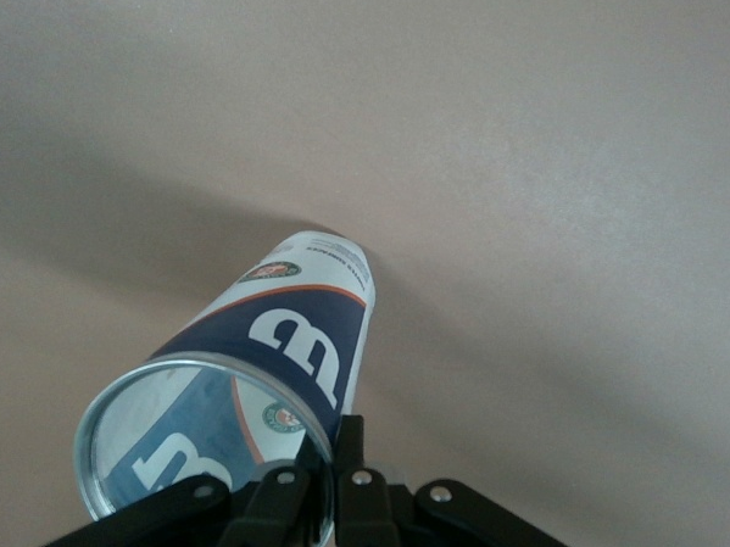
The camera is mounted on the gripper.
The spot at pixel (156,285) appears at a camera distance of 324 mm.
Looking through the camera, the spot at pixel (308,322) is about 162 mm away.
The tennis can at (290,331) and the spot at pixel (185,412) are 61 mm apart.
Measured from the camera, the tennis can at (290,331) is 152 mm away.
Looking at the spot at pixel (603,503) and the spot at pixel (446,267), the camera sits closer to the spot at pixel (446,267).
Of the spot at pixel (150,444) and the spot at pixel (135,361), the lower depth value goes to the spot at pixel (150,444).
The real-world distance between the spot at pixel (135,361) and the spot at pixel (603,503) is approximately 408 mm.
